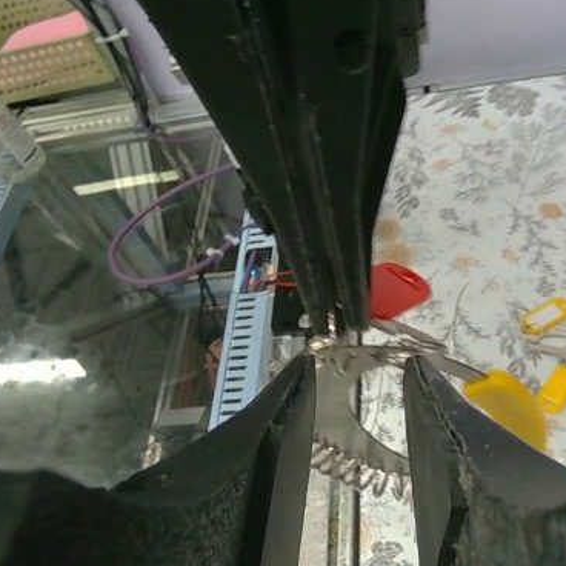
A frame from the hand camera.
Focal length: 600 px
**Question:** If the screen darkens row by row starting at the top, which of the red key @ (386, 291) or the yellow plastic-headed key @ (497, 392) goes dark first?
**Answer:** the red key

**Question:** If a push sent the yellow plastic-headed key @ (497, 392) sliding toward the red key @ (386, 291), which direction would it head from the camera's viewpoint, right or left?
**Answer:** left

**Question:** After rotating this photo by 180 degrees, is the yellow plastic-headed key @ (497, 392) to the right or left of the red key @ (386, 291)?
**Answer:** left

**Question:** If this photo were rotated 180 degrees, which would then sit nearer the top edge, the yellow plastic-headed key @ (497, 392) or the red key @ (386, 291)?
**Answer:** the yellow plastic-headed key

